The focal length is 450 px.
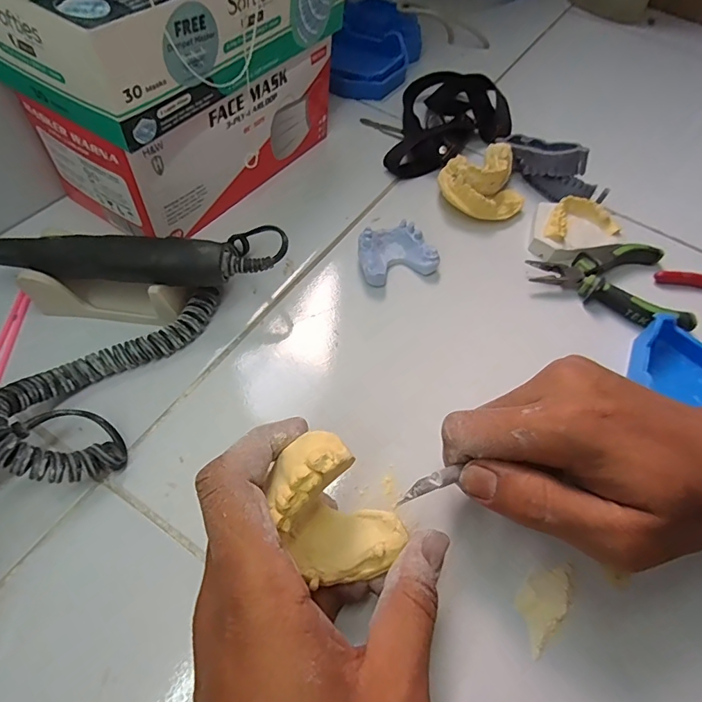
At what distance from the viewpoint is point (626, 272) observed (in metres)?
0.346

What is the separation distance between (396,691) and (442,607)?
0.079m

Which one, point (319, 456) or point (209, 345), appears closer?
point (319, 456)

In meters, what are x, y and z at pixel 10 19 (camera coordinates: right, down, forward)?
(-0.165, -0.160, 0.217)

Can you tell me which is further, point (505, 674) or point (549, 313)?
point (549, 313)

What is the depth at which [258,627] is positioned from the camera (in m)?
0.144

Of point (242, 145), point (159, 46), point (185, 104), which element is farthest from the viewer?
point (242, 145)

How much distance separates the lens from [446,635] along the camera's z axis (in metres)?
0.215

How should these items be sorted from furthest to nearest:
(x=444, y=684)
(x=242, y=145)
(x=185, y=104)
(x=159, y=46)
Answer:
(x=242, y=145), (x=185, y=104), (x=159, y=46), (x=444, y=684)

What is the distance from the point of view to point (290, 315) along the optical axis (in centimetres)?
30.6

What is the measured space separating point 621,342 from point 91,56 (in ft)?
1.167

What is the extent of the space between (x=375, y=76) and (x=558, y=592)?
452 millimetres

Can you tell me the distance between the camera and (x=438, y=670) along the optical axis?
20.6 centimetres

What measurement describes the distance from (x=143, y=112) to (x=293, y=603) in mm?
246

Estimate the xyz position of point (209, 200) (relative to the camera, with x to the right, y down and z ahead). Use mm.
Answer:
(-106, -112, 335)

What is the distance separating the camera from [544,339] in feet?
1.083

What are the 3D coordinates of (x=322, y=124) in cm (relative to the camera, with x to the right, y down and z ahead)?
(-2.5, -20.1, 39.8)

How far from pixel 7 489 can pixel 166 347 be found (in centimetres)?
10.8

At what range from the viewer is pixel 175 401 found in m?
0.266

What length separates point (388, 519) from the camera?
7.87 inches

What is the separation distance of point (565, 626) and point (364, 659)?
117 millimetres

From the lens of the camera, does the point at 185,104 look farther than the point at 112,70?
Yes

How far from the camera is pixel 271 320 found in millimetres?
303
